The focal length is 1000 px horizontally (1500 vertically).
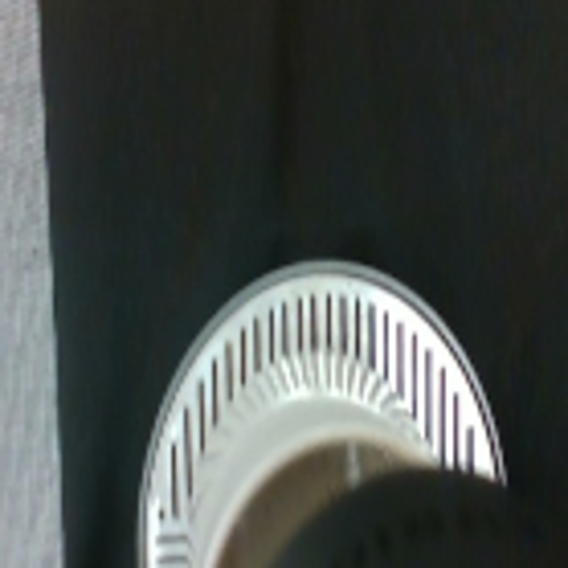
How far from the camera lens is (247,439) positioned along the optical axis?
1.181 ft

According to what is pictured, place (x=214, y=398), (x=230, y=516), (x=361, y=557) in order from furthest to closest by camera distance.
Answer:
(x=214, y=398) > (x=230, y=516) > (x=361, y=557)

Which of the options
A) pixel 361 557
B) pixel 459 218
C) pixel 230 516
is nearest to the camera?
pixel 361 557

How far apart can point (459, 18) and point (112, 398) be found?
0.582 feet

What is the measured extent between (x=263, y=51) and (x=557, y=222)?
132mm

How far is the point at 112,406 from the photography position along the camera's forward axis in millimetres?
416

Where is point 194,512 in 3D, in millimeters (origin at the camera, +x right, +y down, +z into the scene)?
(-35, 60, 388)

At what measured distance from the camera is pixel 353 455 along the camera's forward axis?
1.012ft

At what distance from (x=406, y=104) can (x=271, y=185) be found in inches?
2.36

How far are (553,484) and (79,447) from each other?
0.661ft

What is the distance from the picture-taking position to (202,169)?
413 millimetres

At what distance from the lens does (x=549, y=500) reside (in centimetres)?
43.2

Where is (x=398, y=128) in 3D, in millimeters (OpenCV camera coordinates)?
(47, -43, 419)

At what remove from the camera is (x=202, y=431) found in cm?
39.5

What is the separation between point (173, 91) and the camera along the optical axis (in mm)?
411

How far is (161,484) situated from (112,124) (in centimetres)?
10.0

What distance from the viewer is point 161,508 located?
397 mm

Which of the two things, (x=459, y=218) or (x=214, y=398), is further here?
(x=459, y=218)

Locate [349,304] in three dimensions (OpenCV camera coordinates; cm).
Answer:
(2.6, 0.5, 39.8)

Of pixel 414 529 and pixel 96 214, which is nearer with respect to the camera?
pixel 414 529

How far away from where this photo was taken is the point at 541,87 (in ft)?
1.39

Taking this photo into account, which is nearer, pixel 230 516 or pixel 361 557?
pixel 361 557

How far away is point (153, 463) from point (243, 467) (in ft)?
0.24
